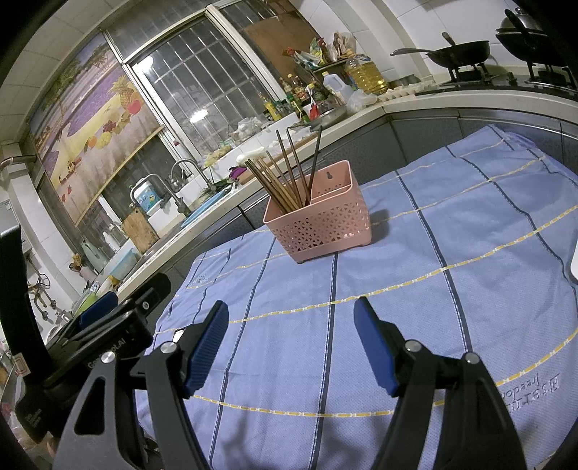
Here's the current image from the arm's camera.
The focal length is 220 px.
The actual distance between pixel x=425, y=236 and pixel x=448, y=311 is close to 13 cm.
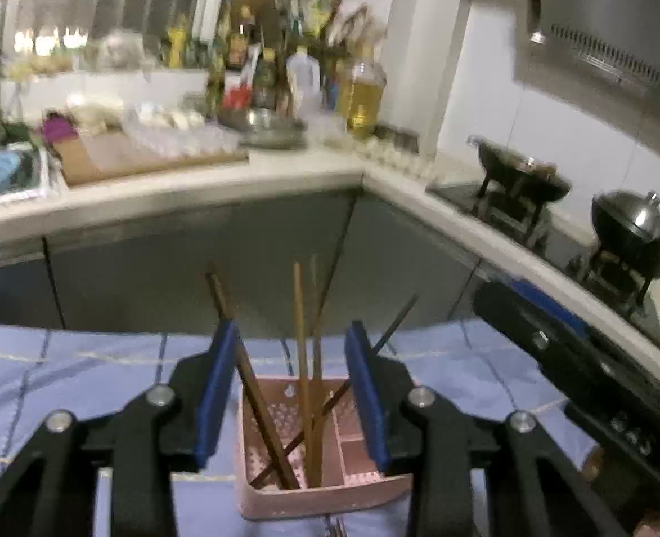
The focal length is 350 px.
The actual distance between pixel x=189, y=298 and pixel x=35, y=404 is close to 44 cm.
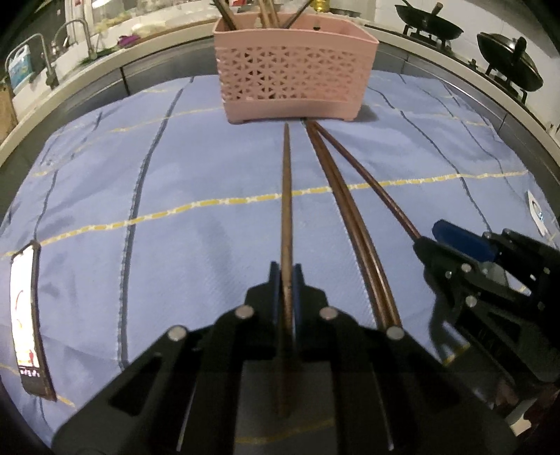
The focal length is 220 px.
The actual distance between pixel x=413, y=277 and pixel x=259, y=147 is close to 17 cm.
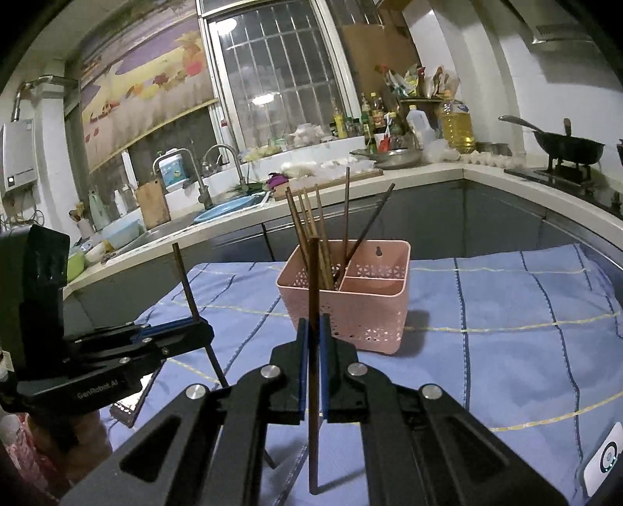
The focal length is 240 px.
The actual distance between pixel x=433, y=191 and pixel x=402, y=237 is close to 20 cm.
